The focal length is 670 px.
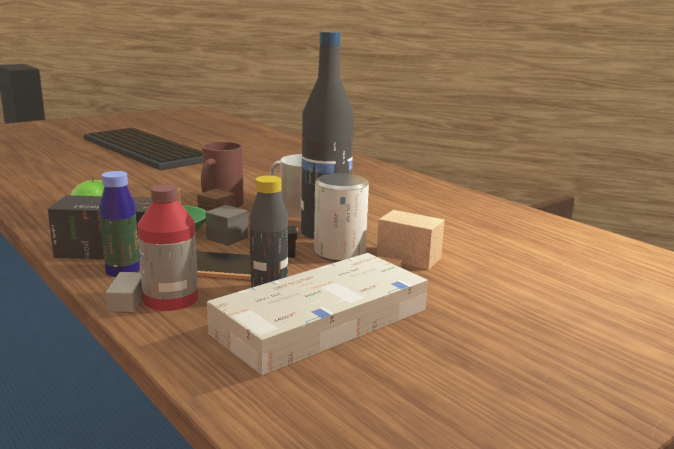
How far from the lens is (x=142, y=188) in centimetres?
123.5

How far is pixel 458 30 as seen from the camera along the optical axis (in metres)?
3.22

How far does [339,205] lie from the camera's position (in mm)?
899

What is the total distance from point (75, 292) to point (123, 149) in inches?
27.55

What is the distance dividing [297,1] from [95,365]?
2.07 meters

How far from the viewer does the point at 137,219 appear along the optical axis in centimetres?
89.6

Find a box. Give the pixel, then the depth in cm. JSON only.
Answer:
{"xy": [411, 238], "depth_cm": 91.1}

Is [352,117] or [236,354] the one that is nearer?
[236,354]

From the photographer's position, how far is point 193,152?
1.44 m

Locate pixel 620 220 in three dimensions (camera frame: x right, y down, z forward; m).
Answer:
(1.374, -0.019, 3.241)

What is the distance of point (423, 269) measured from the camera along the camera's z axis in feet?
3.00

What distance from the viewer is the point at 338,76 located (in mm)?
956

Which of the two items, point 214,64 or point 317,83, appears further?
point 214,64

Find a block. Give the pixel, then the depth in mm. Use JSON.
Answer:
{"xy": [227, 224], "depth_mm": 964}

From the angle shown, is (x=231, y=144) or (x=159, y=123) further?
(x=159, y=123)

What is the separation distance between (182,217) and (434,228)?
1.114ft

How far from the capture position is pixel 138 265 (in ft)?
2.88

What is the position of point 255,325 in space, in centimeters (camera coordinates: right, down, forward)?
(-8.1, 10.1, 66.5)

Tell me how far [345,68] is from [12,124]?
6.610 feet
